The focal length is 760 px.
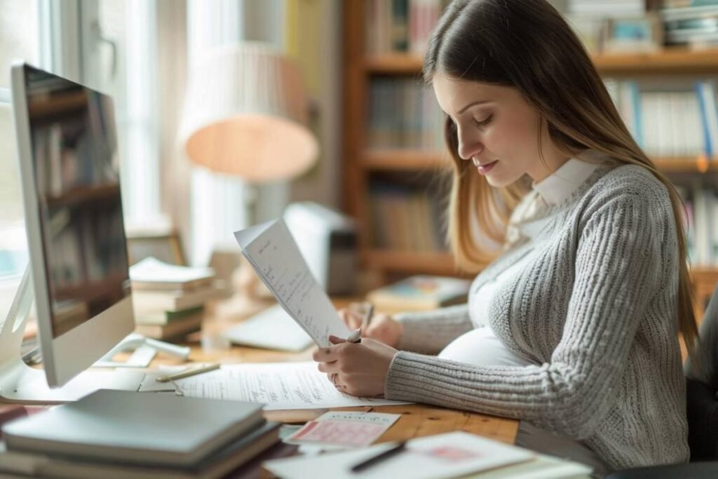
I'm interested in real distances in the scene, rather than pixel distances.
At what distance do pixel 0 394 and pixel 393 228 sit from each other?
191 cm

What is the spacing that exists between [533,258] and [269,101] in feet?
2.90

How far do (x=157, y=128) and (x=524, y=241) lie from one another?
1.18 m

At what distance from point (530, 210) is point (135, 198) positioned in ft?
3.89

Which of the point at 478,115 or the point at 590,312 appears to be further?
the point at 478,115

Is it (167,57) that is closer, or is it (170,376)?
(170,376)

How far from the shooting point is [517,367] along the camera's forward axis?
943mm

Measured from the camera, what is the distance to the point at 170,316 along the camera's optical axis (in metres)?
1.42

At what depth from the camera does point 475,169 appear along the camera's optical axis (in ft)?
4.57

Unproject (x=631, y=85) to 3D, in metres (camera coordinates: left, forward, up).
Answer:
(-0.90, 2.49, 0.51)

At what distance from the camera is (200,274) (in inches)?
59.7

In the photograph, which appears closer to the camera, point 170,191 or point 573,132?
point 573,132

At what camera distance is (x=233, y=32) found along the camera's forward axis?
241cm

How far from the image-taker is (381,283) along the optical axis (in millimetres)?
2791

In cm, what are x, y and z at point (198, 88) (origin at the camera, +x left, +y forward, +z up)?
(37, 176, 35)

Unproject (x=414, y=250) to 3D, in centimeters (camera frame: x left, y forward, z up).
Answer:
(-21, 280, -4)

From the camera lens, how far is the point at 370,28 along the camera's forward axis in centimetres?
273

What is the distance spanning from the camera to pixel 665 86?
8.67 ft

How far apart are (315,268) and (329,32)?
1.05 m

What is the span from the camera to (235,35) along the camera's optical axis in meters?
2.42

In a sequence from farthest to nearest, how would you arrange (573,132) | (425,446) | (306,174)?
(306,174) > (573,132) > (425,446)

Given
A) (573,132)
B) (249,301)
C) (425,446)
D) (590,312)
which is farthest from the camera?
(249,301)

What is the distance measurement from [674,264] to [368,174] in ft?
6.41
